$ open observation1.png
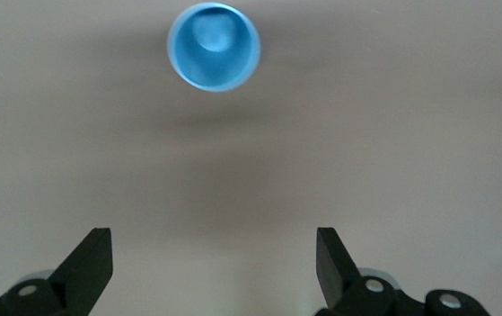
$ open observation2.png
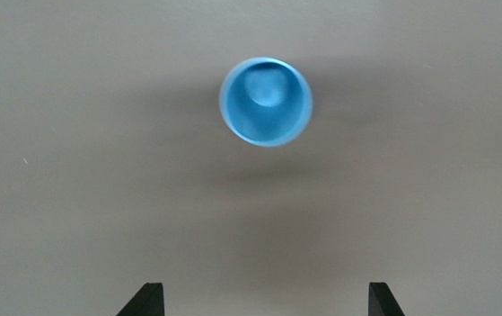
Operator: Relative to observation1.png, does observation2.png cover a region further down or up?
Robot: up
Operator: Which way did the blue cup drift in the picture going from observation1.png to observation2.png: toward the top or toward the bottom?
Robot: toward the bottom
